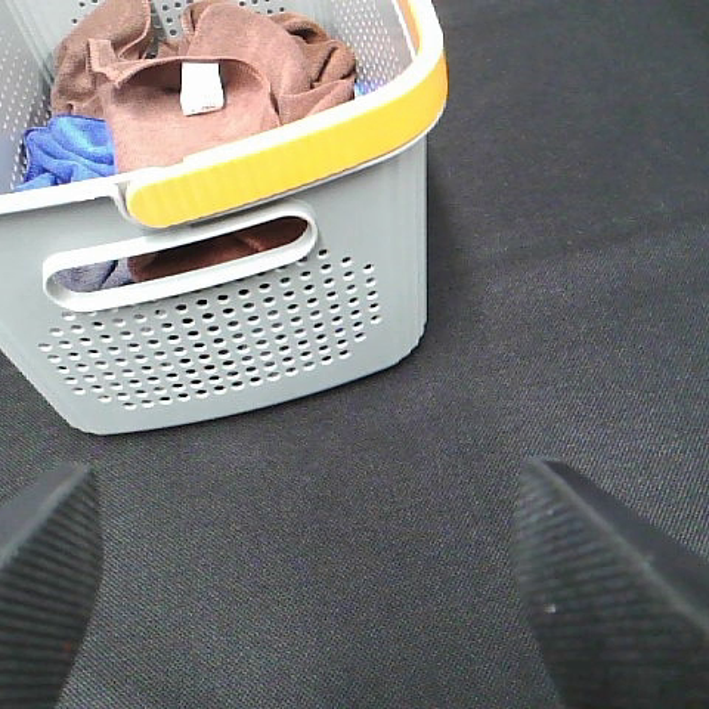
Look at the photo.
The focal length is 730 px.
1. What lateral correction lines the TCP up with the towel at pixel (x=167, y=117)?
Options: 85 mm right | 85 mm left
85 mm left
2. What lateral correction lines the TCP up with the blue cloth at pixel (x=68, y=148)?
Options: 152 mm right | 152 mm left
152 mm left
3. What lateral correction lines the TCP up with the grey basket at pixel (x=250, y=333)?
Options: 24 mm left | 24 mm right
24 mm left
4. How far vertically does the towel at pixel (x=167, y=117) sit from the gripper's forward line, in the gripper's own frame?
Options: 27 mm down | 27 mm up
27 mm up
